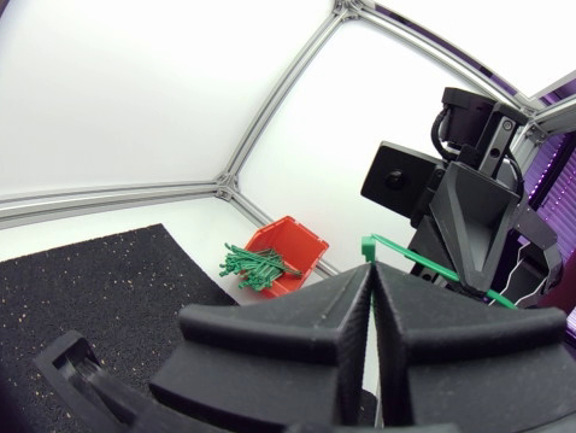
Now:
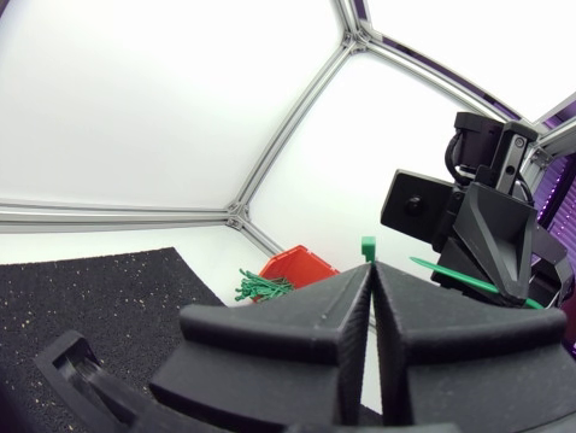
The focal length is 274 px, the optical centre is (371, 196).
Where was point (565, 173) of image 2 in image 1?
[562, 148]
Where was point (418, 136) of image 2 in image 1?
[410, 107]
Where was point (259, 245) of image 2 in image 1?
[248, 215]
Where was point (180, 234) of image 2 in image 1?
[168, 209]
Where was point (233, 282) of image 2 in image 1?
[219, 256]
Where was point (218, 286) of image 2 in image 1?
[205, 261]
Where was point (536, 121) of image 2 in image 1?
[533, 96]
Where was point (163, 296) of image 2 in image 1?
[150, 274]
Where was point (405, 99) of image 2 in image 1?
[397, 68]
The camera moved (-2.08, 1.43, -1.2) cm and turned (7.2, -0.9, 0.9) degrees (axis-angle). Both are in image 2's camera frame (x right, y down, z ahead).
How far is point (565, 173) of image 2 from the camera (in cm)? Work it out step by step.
Match in image 1: (562, 148)
Lens distortion: too large to triangulate
Depth by eye ≈ 229.2 cm
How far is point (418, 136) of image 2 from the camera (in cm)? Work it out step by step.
Match in image 1: (410, 107)
Lens distortion: small
Corrected for the turn = (410, 107) rotated by (-7.2, 0.9, -0.9) degrees = (412, 143)
Shift in y = 143 - 136 = 7 px, too small to triangulate
Depth by eye ≈ 82.0 cm
